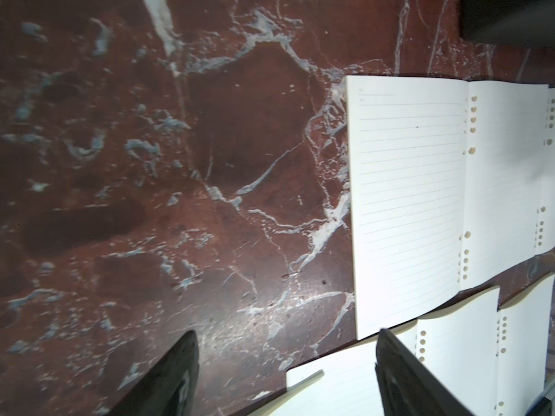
### What's the depth to the spot at pixel <387, 315>? (in m)
0.221 m

### Less than 0.2 m from the camera: is that where the spot at pixel <468, 205> is? Reply YES or NO.
NO

### What depth would a depth sensor at the camera report for the spot at pixel <483, 342>? (in m)
0.294 m

### dist the spot at pixel <97, 211> to the spot at pixel <525, 54>? (in m)
0.434 m

### is the spot at pixel <373, 24> nearer to camera compared to the spot at pixel <141, 56>
Reply YES or NO.
NO

### Need the closer of the spot at pixel <97, 211> and the spot at pixel <525, 54> to the camera.
the spot at pixel <97, 211>

### If you measured straight from the spot at pixel <373, 24> to the spot at pixel <468, 205> with a ruler, what would you get? (in m)
0.198 m

